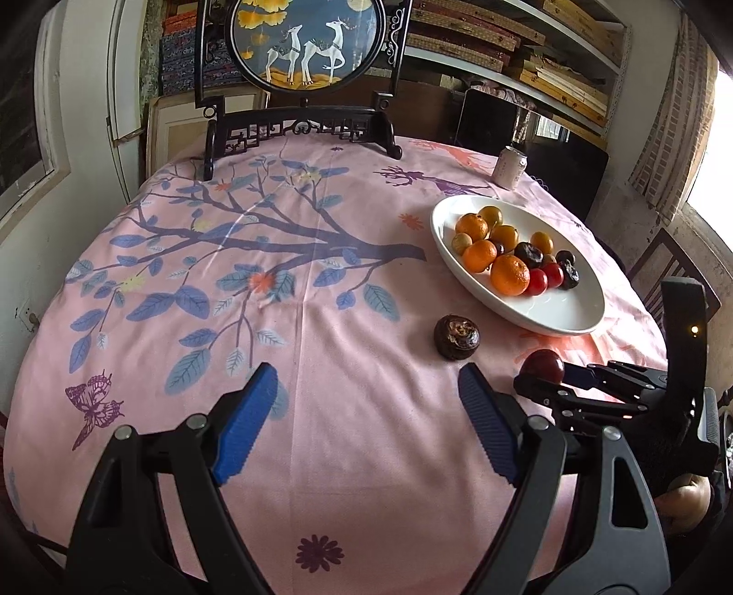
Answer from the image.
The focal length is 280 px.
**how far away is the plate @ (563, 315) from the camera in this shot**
The depth of the plate @ (563, 315) is 10.7 in.

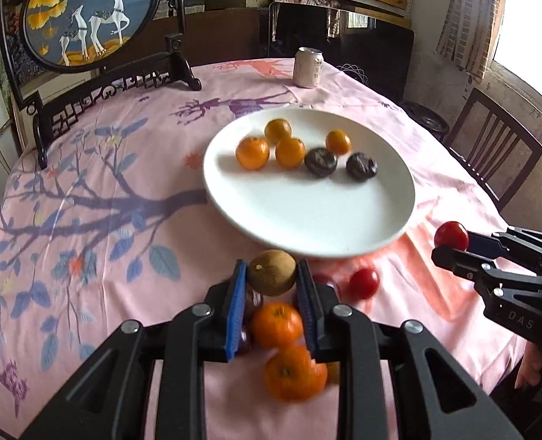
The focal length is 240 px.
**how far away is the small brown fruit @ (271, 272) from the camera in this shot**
The depth of the small brown fruit @ (271, 272) is 4.4 in.

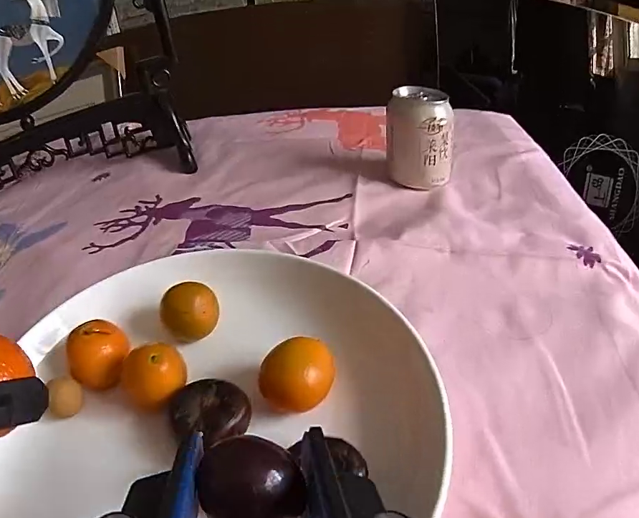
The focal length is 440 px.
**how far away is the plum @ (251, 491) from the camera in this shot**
The depth of the plum @ (251, 491) is 3.6 in.

